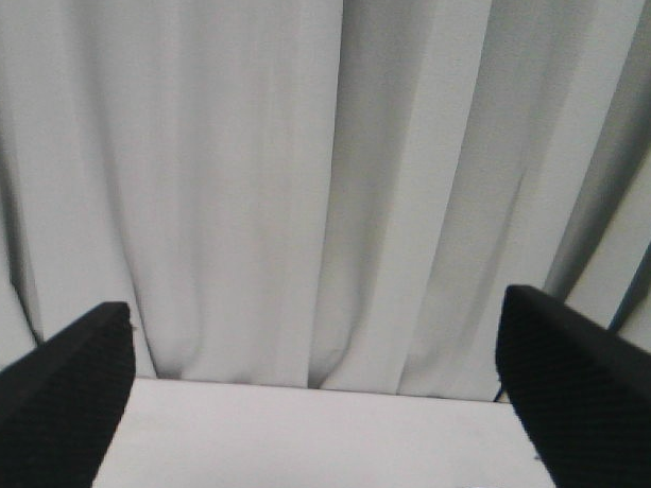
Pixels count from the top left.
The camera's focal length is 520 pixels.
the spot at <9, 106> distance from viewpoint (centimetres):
44.0
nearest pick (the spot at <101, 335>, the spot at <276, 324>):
spot at <101, 335>
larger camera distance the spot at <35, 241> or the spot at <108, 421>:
spot at <35, 241>
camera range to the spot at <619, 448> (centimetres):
7.0
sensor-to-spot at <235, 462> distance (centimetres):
55.7
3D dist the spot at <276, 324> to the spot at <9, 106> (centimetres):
31.1
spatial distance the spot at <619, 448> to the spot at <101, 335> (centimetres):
8.0
